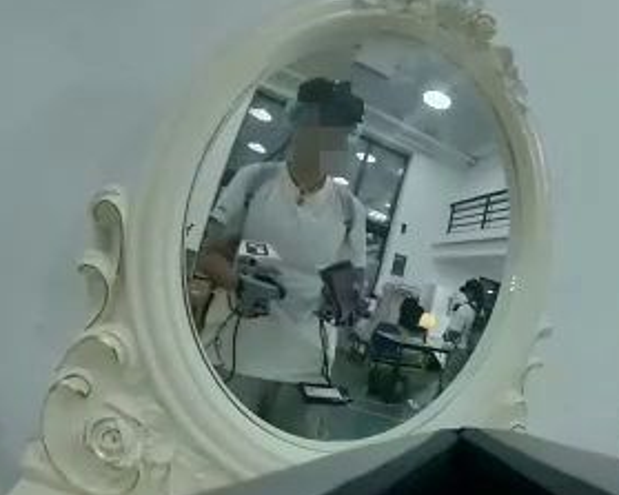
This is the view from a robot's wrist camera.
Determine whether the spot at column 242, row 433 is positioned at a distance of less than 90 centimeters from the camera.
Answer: yes
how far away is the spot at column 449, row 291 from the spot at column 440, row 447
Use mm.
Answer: 407 millimeters
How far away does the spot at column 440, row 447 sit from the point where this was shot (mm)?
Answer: 84 millimeters
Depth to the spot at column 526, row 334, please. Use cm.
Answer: 42.4 centimeters
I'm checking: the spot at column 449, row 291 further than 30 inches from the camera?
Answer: no
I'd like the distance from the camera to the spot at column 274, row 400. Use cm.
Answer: 40.4 centimeters
